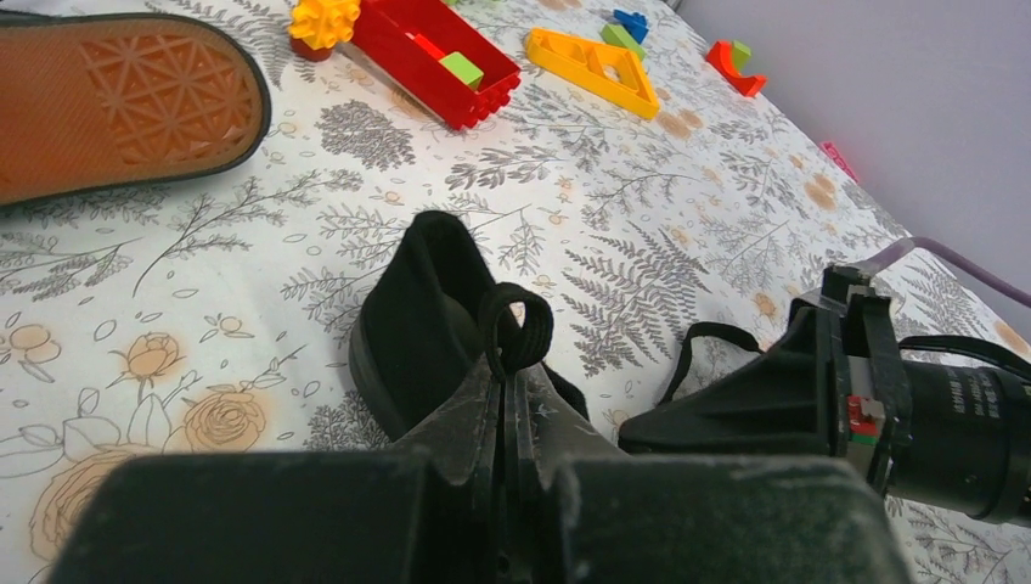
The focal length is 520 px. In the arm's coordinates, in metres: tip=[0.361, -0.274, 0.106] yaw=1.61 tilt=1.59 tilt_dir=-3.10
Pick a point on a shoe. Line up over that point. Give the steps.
Shoe: pixel (417, 341)
Going straight down, the gripper lands at: (425, 480)
Gap right in the picture ≈ -0.021 m
Gap up in the picture ≈ 0.029 m
Picture right, in the arm's axes = (cos(yaw), sin(yaw)) = (cos(1.61), sin(1.61)) = (-0.039, 0.999)
Picture up, in the arm's axes = (-sin(yaw), cos(yaw)) = (-0.999, -0.039)
Move = gap right × picture right + gap up × picture up = -0.021 × (-0.039, 0.999) + 0.029 × (-0.999, -0.039) = (-0.028, -0.022) m
New position = tip + move = (0.361, -0.274) + (-0.028, -0.022) = (0.333, -0.296) m
Distance to move = √((-0.028)² + (-0.022)²) = 0.036 m
Lined up already (within 0.02 m)? 0.036 ≥ 0.02, so no
